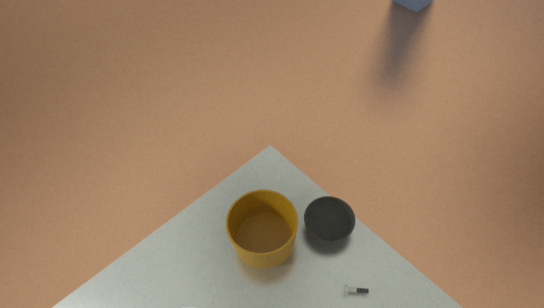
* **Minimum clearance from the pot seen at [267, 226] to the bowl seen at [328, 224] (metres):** 0.021 m
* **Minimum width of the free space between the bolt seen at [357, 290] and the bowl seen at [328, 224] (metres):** 0.084 m
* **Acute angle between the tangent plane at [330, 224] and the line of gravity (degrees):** 90 degrees
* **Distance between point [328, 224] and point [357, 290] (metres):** 0.156 m
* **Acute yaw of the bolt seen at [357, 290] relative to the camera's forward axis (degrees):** 83 degrees
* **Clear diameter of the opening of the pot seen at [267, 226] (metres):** 0.139 m
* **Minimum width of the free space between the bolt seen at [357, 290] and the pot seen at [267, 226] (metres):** 0.127 m
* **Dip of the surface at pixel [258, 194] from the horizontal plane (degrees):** 85 degrees
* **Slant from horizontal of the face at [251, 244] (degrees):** 0 degrees
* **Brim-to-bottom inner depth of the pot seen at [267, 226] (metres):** 0.085 m
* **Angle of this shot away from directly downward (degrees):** 37 degrees
